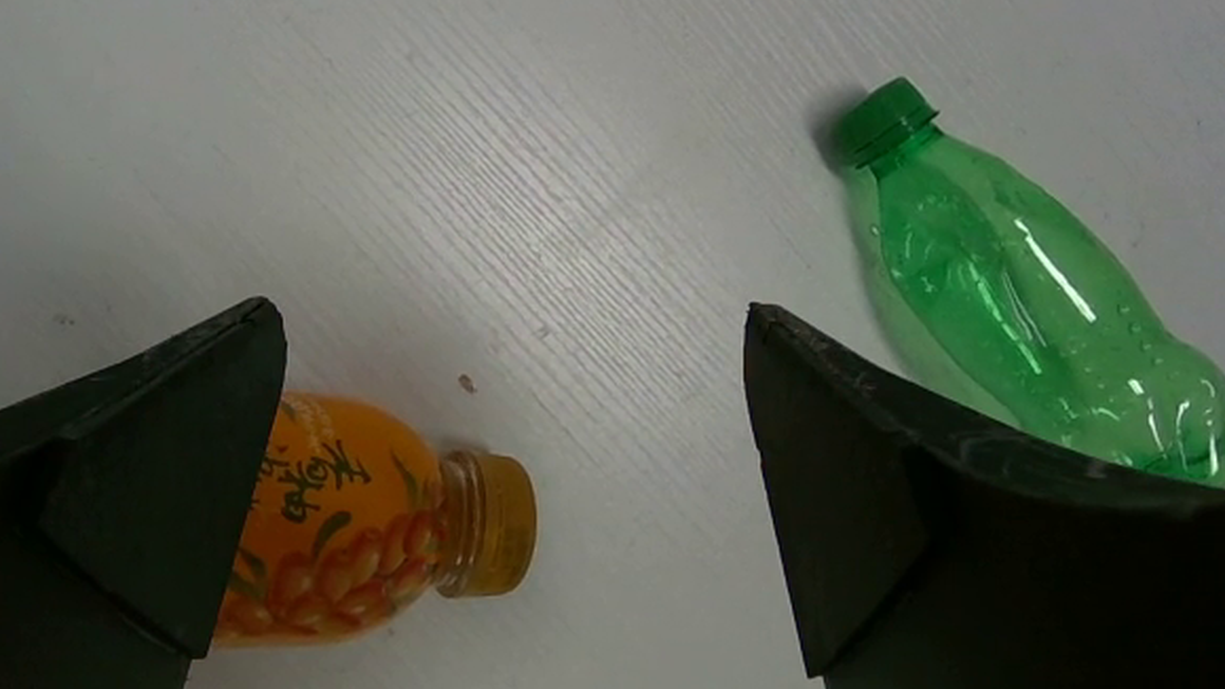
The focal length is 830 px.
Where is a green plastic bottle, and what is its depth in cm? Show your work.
Pixel: (1008, 282)
Opposite edges: (964, 371), (1096, 239)
Size in pixels = √((1096 - 964)² + (371 - 239)²) = 187 px
True size ≈ 5.9 cm
Depth = focal length × true size / size in pixels = 830 × 5.9 / 187 = 26.2 cm
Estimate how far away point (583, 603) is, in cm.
26.9
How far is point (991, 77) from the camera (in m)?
0.317
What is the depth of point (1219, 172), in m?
0.339
